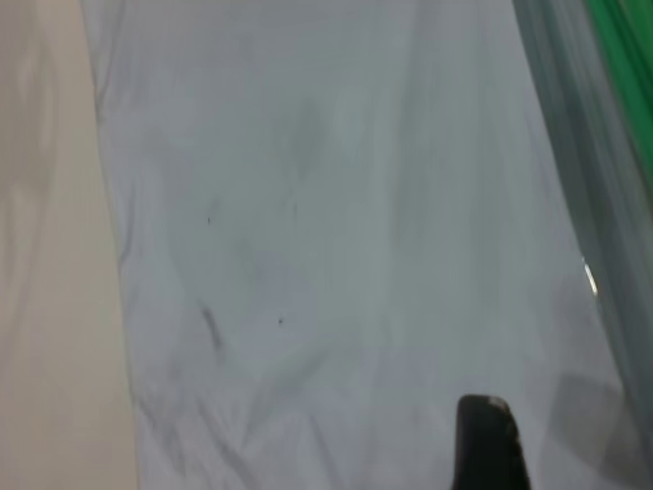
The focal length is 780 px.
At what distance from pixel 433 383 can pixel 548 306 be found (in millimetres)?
39

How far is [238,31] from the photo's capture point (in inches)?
9.81

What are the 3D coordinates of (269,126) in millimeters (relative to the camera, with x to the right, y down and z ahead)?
(-17, -36, 237)

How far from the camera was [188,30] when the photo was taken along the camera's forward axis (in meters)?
0.273

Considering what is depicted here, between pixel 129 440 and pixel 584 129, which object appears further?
pixel 129 440

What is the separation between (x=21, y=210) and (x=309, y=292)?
235mm

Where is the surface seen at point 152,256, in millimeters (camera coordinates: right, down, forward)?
(-65, 4, 297)

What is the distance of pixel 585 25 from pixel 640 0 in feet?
0.050

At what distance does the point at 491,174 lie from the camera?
0.569ft

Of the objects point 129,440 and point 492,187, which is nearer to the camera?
point 492,187

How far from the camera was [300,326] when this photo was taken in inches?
8.97

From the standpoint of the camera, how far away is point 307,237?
0.224 meters

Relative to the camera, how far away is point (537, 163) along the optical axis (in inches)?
6.46

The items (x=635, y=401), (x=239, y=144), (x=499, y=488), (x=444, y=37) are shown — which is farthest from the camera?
(x=239, y=144)

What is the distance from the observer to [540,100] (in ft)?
0.535

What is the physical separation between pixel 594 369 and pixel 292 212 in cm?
10.4

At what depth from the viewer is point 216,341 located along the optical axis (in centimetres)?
26.4

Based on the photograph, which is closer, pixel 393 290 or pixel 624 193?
pixel 624 193

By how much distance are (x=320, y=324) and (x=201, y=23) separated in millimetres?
115

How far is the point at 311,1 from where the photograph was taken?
22.0 centimetres

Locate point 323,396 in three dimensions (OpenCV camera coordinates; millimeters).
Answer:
(-1, 43, 221)

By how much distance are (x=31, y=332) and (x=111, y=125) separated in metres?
0.134

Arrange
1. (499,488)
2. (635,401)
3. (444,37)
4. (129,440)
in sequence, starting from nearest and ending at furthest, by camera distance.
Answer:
(499,488) < (635,401) < (444,37) < (129,440)
